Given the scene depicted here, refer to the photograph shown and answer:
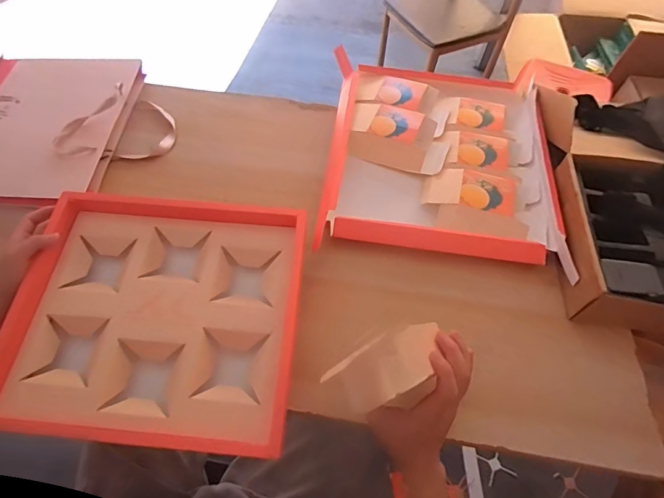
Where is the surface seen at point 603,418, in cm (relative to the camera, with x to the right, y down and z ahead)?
(34.7, 21.7, 54.7)

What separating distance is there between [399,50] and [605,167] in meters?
1.628

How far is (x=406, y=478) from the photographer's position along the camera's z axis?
44.4 cm

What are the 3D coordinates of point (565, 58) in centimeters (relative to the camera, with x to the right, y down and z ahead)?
(99.3, -81.3, 181.1)

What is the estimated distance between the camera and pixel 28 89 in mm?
774

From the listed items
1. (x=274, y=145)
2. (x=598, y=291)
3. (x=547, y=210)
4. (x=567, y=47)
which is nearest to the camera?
(x=598, y=291)

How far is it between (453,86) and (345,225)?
436mm

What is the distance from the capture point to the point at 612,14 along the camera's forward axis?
6.700ft

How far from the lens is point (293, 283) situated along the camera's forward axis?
0.529 metres

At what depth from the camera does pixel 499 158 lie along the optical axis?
0.737 meters

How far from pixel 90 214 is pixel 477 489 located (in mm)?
1122

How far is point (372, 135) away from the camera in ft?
2.438

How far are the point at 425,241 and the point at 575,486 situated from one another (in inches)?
37.02

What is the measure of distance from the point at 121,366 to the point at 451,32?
2.077 metres

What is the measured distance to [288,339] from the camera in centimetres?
50.4

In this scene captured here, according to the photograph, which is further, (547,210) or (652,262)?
(547,210)

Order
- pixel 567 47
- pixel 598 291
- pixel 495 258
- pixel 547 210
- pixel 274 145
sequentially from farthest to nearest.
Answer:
pixel 567 47
pixel 274 145
pixel 547 210
pixel 495 258
pixel 598 291

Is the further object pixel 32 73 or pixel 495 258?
pixel 32 73

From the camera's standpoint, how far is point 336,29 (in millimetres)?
2241

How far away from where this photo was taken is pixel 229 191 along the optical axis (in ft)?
2.408

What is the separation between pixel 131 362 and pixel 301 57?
2104 millimetres

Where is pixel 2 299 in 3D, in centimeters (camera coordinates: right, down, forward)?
(-41.6, 6.4, 48.7)

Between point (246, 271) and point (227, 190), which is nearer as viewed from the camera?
point (246, 271)
